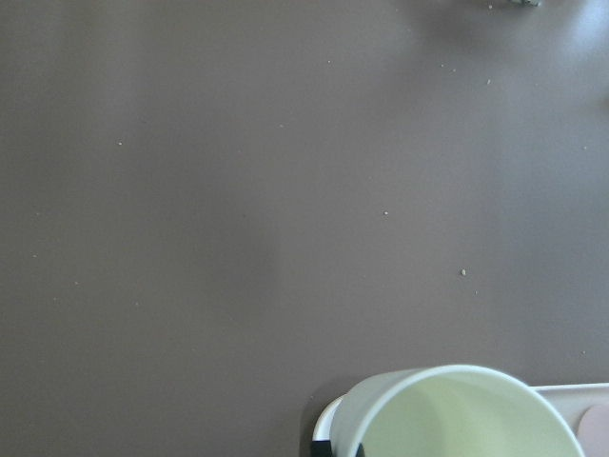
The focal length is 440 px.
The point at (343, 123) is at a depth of 36 cm.
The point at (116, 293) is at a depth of 30 cm.
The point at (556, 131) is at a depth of 40 cm.
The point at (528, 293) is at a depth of 37 cm.
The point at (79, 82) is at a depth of 32 cm.
